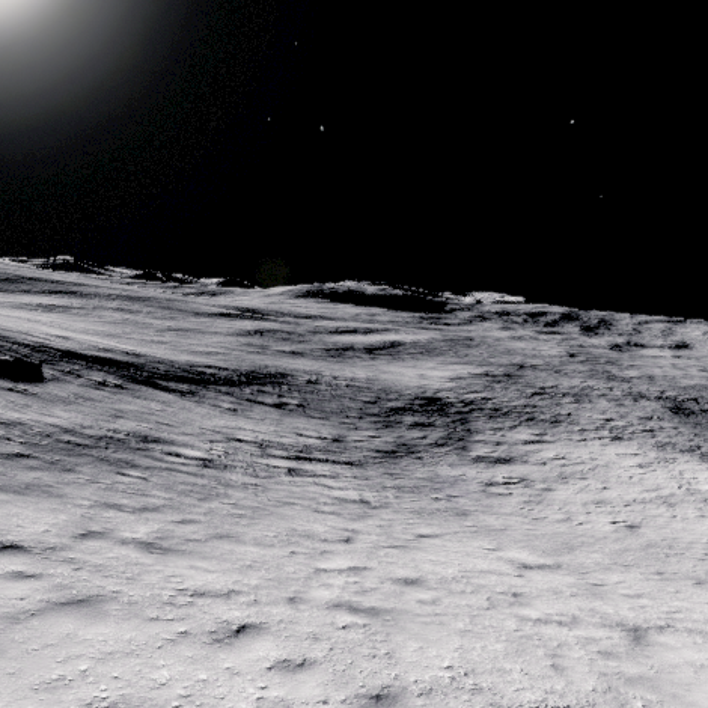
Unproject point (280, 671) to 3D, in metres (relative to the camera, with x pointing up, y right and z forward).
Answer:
(-3.83, -0.88, 5.70)

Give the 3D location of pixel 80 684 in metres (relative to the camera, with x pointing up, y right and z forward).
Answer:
(-3.34, -2.75, 4.76)

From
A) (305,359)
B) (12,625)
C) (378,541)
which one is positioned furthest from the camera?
(305,359)

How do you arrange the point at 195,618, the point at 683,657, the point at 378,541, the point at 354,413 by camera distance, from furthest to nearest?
the point at 354,413, the point at 378,541, the point at 683,657, the point at 195,618

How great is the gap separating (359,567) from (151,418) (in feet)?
48.4

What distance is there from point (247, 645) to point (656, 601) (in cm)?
932

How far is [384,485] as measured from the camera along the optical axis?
19.2m

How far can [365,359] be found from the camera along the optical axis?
197 feet

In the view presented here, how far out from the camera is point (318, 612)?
7.56m

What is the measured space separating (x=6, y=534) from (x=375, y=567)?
6850 millimetres

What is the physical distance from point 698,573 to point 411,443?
15914mm

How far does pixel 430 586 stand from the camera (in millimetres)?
9531

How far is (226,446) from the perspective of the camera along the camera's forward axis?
66.0 feet

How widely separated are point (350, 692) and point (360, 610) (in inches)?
95.5

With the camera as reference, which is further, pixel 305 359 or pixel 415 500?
pixel 305 359

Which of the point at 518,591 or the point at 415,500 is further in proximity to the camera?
the point at 415,500

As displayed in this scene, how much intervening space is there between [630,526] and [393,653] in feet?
46.6

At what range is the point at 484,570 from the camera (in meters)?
11.1

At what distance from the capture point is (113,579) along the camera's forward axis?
726 cm

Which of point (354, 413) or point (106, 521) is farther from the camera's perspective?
point (354, 413)

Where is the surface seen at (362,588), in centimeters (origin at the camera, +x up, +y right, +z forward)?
(-441, 16, 891)

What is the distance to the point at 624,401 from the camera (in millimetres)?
46753

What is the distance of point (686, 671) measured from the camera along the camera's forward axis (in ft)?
24.7
